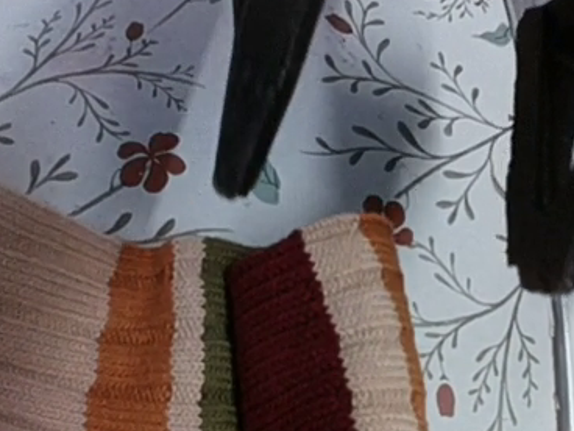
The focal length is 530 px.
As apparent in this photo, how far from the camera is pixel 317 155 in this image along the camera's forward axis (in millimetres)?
147

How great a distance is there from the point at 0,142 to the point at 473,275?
0.132 metres

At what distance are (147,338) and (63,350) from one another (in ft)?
0.055

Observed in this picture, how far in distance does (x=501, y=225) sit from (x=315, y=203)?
0.196 ft

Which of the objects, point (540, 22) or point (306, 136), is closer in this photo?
point (540, 22)

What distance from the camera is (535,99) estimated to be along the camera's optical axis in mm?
108

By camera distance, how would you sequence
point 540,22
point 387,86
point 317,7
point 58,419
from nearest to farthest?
point 317,7 → point 58,419 → point 540,22 → point 387,86

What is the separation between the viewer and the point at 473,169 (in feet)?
0.529

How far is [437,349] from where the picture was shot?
5.02 inches

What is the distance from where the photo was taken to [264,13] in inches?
2.52

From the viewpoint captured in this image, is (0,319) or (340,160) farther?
(340,160)

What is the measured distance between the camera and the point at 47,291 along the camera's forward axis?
0.315 feet

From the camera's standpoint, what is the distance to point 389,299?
0.096m

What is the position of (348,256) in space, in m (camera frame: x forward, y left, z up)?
(0.100, -0.012, -0.008)

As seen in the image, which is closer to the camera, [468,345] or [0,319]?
[0,319]

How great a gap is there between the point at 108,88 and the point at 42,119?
2.0 cm

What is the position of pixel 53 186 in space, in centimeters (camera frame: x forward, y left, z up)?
(12.2, 5.7, 0.7)

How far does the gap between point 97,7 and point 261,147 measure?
0.117 metres

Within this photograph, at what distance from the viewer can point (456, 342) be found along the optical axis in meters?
0.130

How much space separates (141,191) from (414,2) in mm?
137

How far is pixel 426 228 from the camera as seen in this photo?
0.145 metres

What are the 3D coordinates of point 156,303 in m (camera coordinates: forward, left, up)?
(0.100, 0.025, -0.017)

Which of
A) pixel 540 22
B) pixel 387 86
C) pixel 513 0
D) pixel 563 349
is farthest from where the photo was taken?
pixel 513 0
